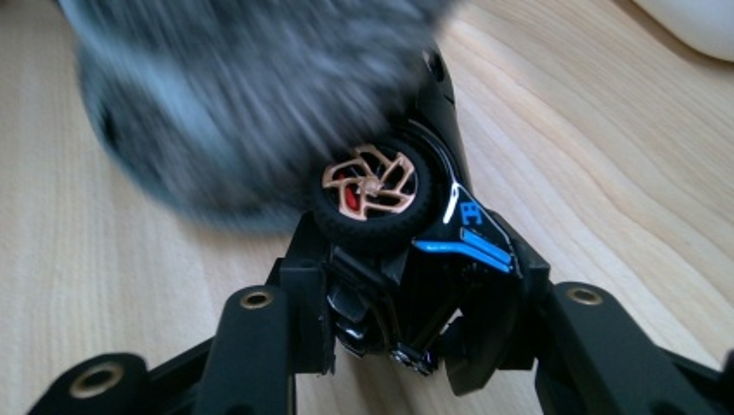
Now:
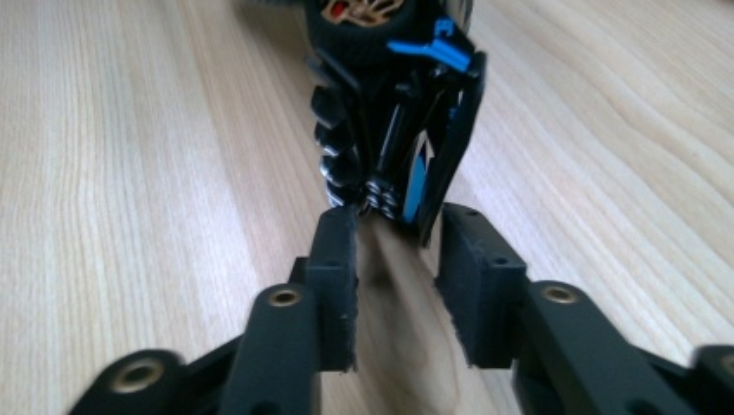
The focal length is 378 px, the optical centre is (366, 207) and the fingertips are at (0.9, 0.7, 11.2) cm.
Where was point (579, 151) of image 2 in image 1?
[568, 241]
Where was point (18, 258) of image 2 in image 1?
out of view
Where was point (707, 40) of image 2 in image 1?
[692, 114]
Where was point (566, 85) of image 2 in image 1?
[554, 167]
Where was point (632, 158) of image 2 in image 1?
[622, 247]
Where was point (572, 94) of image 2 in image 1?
[560, 176]
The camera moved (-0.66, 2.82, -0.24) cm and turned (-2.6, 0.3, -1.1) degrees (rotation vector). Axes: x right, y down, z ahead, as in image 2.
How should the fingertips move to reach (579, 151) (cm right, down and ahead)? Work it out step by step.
Match in image 1: (568, 241)
Lens distortion: small
With the camera's turn undone = (568, 241) rotated by (2.6, -0.3, 1.1) degrees = (564, 228)
Disparity in y = 228 - 151 = 77 px
Pixels from centre = 228 - 207 = 21 px
Depth = (focal length × move down - pixels from centre × move ahead) / disparity = (378 × 2.82 - 21 × (-0.24)) / 77 = (1065.96 - (-5.04)) / 77 = 1071 / 77 = 13.9 cm
Right of the camera = (x - centre x) × depth / focal length = (579 - 366) × 13.9 / 378 = 7.8 cm
Down from the camera = (y - centre y) × depth / focal length = (151 - 207) × 13.9 / 378 = -2.1 cm
Offset = (right, down, depth) - fingertips = (7.8, -2.1, 13.9) - (0.9, 0.7, 11.2) = (6.9, -2.8, 2.7) cm
Between the fingers? no
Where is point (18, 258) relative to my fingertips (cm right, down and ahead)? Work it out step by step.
Match in image 1: out of view, so can't triangulate
Depth by eye ≈ 11.9 cm
Right of the camera = (x - centre x) × depth / focal length = (18 - 366) × 11.9 / 378 = -11.0 cm
Down from the camera = (y - centre y) × depth / focal length = (258 - 207) × 11.9 / 378 = 1.6 cm
Offset = (right, down, depth) - fingertips = (-11.0, 1.6, 11.9) - (0.9, 0.7, 11.2) = (-11.9, 0.9, 0.7) cm
Between the fingers? no
